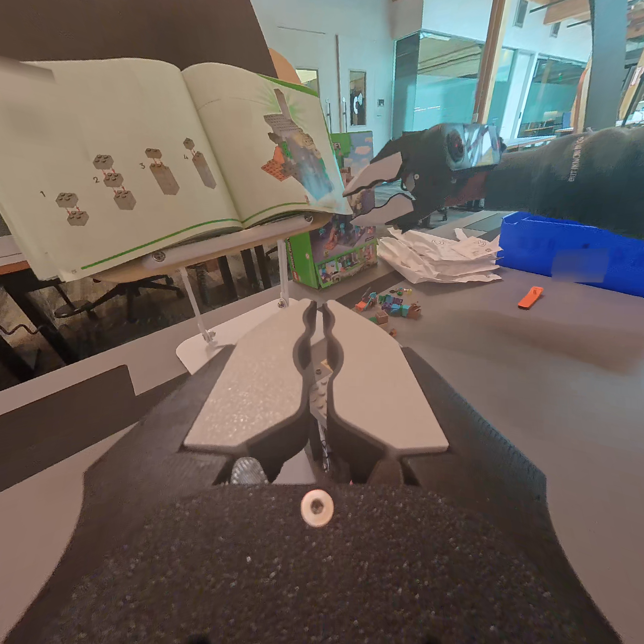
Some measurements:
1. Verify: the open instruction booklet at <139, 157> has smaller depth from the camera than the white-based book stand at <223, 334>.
yes
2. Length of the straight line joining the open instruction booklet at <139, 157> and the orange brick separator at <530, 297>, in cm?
57.4 centimeters
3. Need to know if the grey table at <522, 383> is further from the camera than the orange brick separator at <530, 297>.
no
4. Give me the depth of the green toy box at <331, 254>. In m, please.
0.550 meters
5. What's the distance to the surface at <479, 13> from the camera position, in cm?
476.7 centimeters
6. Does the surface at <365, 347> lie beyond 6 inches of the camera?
no
